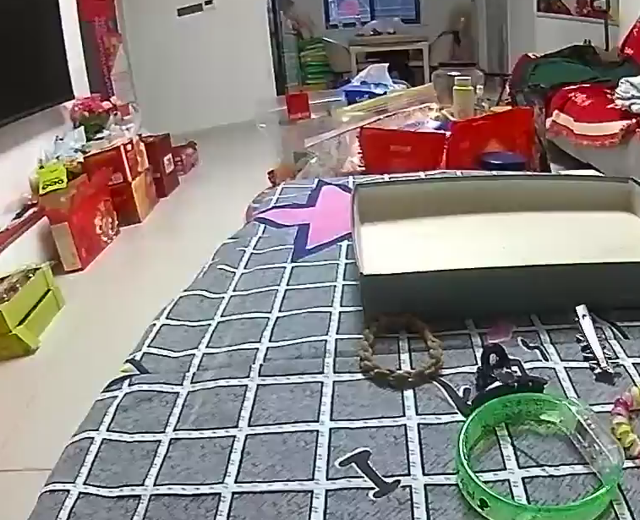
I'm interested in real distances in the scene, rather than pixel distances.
the spot at pixel (179,177) to the spot at pixel (133,282) dist - 1.59 m
sensor-to-spot at pixel (36,212) distance - 2.07 m
Euclidean the spot at pixel (611,62)–the spot at pixel (36,212) - 3.13 m
the spot at pixel (46,396) camera distance - 1.33 m
camera range gap the spot at pixel (179,177) over the spot at pixel (611,62) - 0.72 m
real distance the spot at pixel (270,425) to the spot at pixel (400,142) - 0.75 m
farther item, the spot at pixel (133,282) vs the spot at pixel (400,142) - the spot at pixel (133,282)
range to the spot at pixel (270,425) - 0.25 m
